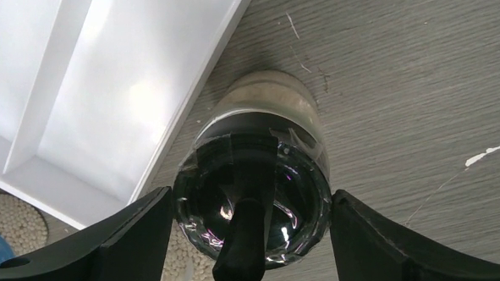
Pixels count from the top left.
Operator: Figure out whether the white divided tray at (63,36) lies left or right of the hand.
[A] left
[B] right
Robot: [A] left
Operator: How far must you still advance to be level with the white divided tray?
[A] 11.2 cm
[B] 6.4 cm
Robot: [A] 11.2 cm
